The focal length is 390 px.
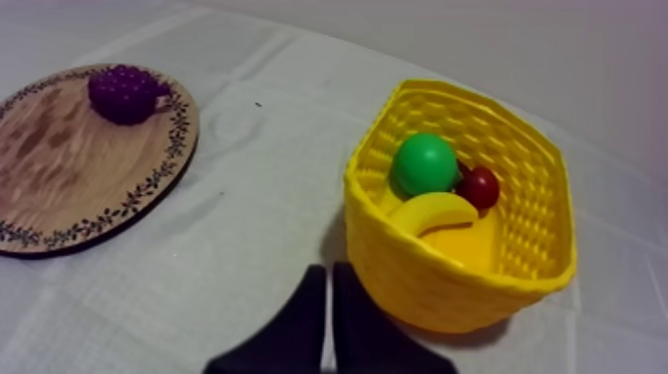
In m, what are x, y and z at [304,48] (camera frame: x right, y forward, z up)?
(-0.062, 0.568, 0.217)

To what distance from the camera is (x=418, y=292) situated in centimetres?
23.5

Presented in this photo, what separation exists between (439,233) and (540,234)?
98 millimetres

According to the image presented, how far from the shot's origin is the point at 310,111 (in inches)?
17.94

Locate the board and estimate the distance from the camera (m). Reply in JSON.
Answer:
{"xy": [59, 169], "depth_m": 0.309}

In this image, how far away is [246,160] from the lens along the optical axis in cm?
37.6

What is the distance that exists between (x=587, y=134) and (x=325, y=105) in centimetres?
47.3

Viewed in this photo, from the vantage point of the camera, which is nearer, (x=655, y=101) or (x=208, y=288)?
(x=208, y=288)

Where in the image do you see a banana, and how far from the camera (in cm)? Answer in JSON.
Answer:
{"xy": [432, 213], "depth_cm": 34.2}

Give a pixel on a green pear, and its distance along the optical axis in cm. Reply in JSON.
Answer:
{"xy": [425, 164], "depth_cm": 35.2}

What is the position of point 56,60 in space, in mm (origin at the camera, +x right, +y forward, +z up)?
(-428, 432, 191)

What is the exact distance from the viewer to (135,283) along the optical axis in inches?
10.13

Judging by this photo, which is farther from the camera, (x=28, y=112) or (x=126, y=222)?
(x=28, y=112)

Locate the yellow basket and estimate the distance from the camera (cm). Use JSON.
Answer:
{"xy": [467, 289], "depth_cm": 21.3}

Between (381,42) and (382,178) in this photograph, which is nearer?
(382,178)

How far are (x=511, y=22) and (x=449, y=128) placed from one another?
28.8 cm

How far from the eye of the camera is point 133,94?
35.5 cm

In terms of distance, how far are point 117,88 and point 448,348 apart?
1.345ft

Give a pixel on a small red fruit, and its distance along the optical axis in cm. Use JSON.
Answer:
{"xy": [479, 187], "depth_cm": 37.1}

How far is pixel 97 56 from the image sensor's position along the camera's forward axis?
455mm

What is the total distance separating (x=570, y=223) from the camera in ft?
0.883

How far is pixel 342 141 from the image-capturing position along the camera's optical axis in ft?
1.407
